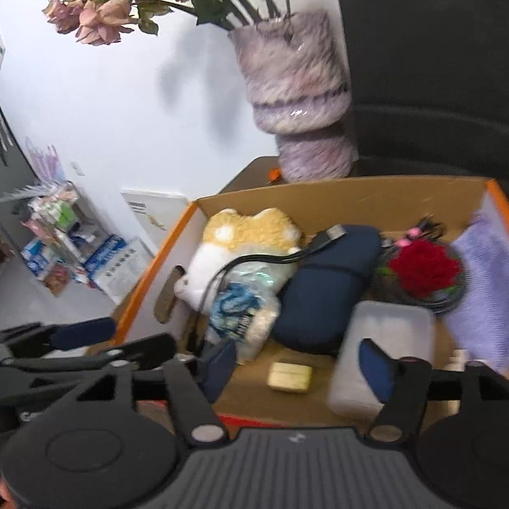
Question: The purple cloth or the plush sheep: which one is farther away from the camera?
Answer: plush sheep

Question: Determine the physical width of the small yellow block. Report lengths in inches. Number only.
Answer: 0.9

Question: Tell me: the purple vase or the small yellow block, which is nearer the camera?
Answer: small yellow block

Question: Give the depth of the navy pouch relative to the camera. Report lengths in inches. Number only.
Answer: 9.6

